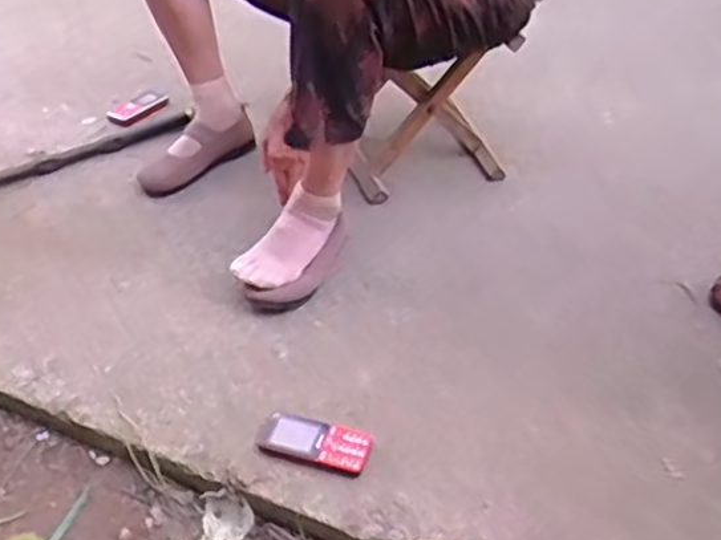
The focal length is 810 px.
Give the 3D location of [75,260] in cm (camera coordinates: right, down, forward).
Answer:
(-43.2, -1.4, 122.3)

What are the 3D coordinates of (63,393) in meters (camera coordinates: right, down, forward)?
(-0.377, 0.157, 1.024)

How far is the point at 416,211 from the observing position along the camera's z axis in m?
1.39

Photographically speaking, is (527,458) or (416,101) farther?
(416,101)

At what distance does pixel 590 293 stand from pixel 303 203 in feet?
1.35

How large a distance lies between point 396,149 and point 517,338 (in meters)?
0.47

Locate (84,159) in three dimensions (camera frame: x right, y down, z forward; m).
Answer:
(-0.502, -0.200, 1.471)

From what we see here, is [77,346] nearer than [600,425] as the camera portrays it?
No

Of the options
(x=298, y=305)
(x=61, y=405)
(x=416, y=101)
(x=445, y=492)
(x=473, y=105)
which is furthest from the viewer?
(x=473, y=105)

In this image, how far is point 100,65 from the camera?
1.78 metres

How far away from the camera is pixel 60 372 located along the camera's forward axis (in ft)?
3.45

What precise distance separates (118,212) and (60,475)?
1.574ft

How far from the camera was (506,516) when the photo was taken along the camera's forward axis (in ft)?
2.83

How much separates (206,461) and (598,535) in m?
0.44

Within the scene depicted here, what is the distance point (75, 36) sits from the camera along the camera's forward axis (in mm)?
1976

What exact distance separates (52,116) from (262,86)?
47.6cm

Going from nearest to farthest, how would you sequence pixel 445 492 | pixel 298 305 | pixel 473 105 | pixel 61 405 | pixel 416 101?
pixel 445 492
pixel 61 405
pixel 298 305
pixel 416 101
pixel 473 105

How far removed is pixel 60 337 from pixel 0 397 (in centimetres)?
10.8

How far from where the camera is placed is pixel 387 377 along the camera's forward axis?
3.385 ft

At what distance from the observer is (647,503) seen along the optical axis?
34.18 inches

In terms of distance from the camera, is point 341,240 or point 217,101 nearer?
point 341,240

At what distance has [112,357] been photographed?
3.482ft

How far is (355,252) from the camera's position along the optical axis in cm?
122.5
